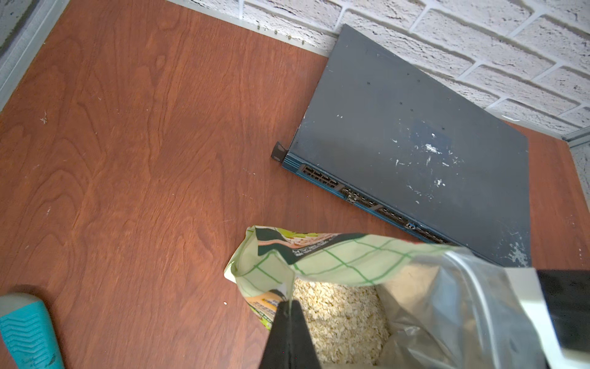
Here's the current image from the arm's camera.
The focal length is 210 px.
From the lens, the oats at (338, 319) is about 24.1 centimeters away.
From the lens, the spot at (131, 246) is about 25.4 centimeters away.
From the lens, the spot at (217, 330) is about 25.2 centimeters away.
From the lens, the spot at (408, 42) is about 40.3 centimeters away.
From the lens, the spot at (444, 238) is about 31.7 centimeters away.
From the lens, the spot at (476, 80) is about 45.4 centimeters away.
